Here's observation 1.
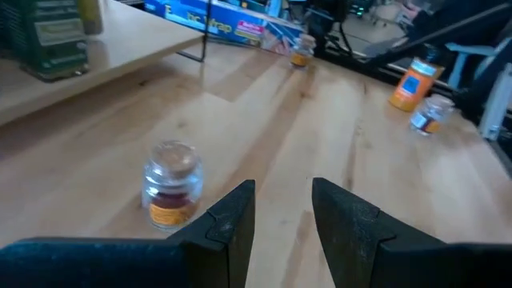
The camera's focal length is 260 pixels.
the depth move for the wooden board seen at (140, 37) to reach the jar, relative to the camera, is closer
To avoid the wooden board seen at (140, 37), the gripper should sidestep right.
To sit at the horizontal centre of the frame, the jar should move right.
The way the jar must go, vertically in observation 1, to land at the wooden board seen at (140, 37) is up.
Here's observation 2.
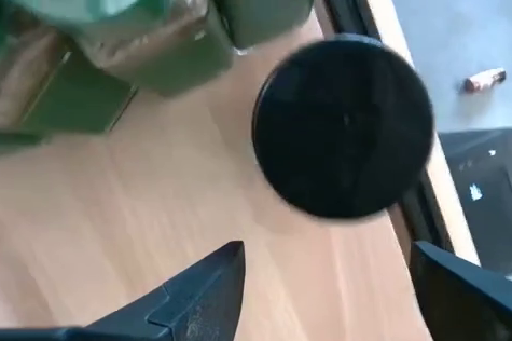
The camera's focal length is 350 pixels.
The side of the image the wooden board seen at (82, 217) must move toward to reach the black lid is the right.
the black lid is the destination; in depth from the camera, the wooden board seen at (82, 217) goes closer
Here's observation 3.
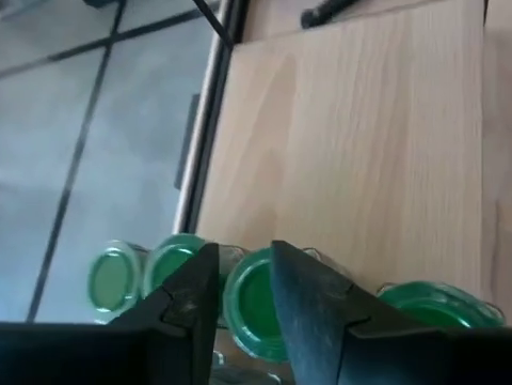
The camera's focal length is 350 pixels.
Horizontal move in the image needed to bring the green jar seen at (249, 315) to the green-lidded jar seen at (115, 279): left.
